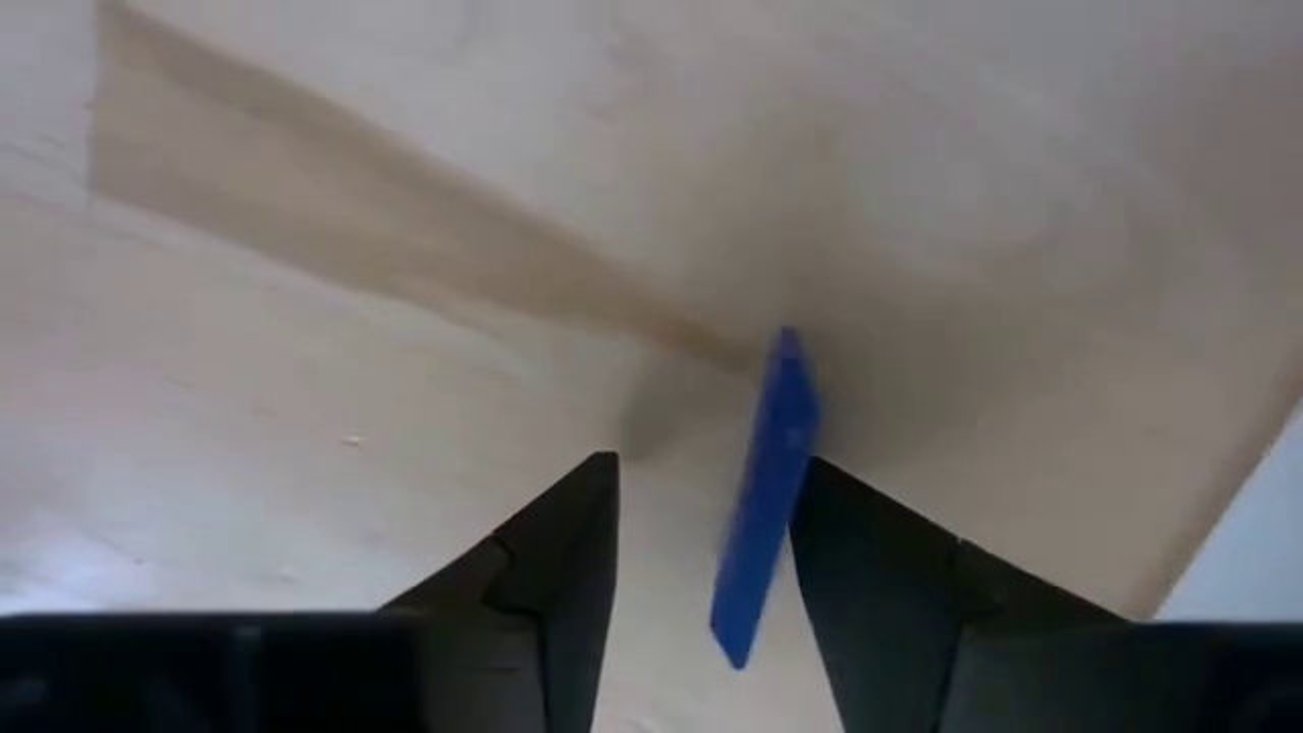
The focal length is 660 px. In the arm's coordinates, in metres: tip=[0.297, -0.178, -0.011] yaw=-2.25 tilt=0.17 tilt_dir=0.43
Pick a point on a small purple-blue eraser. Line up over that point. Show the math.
Small purple-blue eraser: at (784, 428)
Where the gripper would land: (717, 487)
Offset right in the image: about 0.011 m
Offset up in the image: about 0.012 m
Image right, in the arm's axes = (cos(yaw), sin(yaw)) = (cos(-2.25), sin(-2.25)) = (-0.628, -0.778)
Image up, in the arm's axes = (-sin(yaw), cos(yaw)) = (0.778, -0.628)
Move = offset right * image right + offset up * image up = 0.011 * (-0.628, -0.778) + 0.012 * (0.778, -0.628) = (0.002, -0.016) m
Target = tip + move = (0.297, -0.178) + (0.002, -0.016) = (0.299, -0.194) m
Length of the move = sqrt(0.002^2 + (-0.016)^2) = 0.016 m
Lined up before the move (within 0.02 m)? 0.016 < 0.02, so yes
